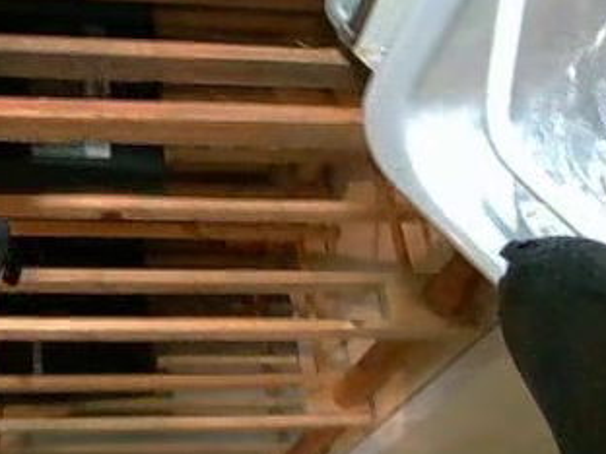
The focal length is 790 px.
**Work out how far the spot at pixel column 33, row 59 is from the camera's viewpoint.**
Looks like 272 mm.

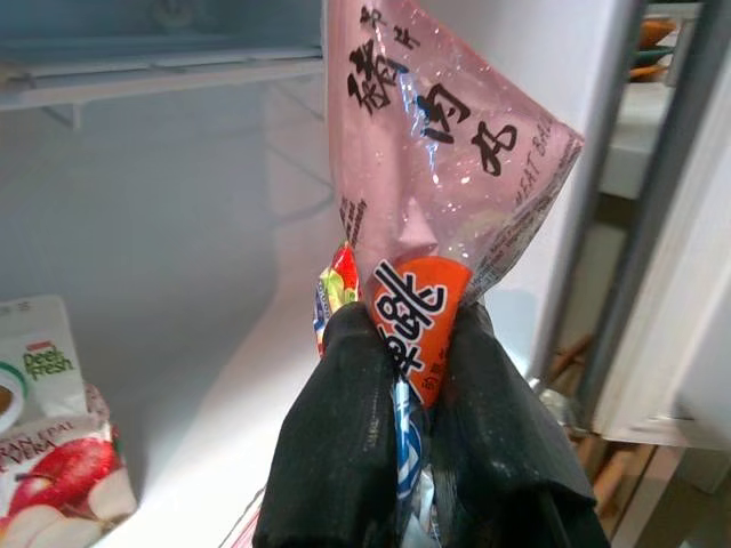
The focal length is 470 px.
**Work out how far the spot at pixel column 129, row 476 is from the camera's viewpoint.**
Looks like 230 mm.

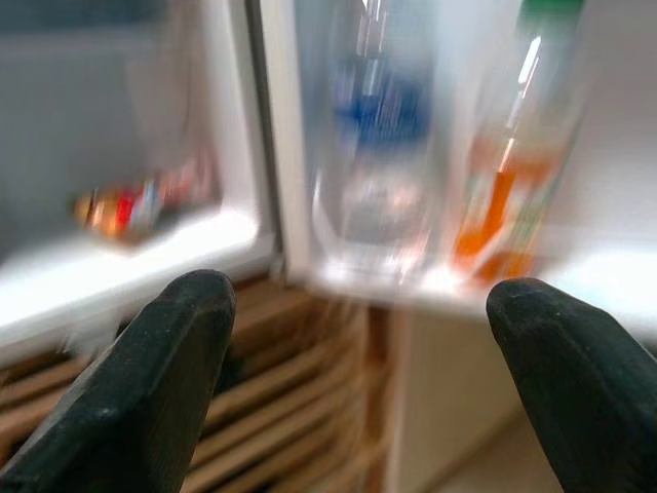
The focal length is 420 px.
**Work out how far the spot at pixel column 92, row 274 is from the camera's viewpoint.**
Looks like 372 mm.

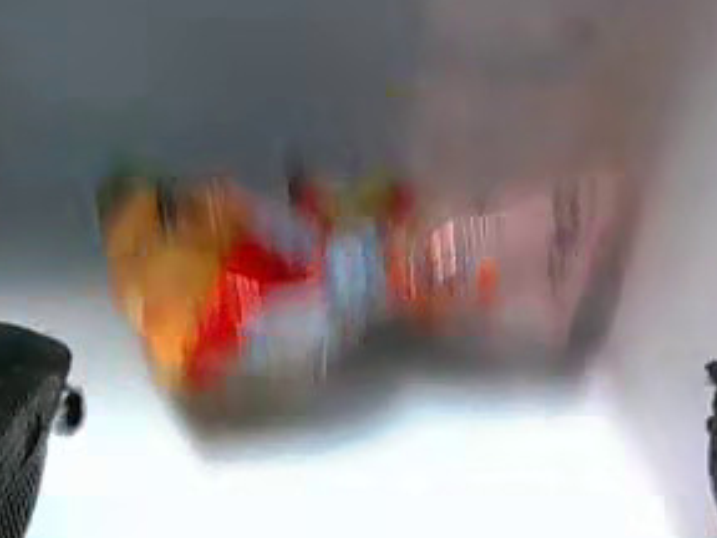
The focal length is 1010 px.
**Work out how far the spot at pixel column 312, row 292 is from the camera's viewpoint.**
Looks like 252 mm.

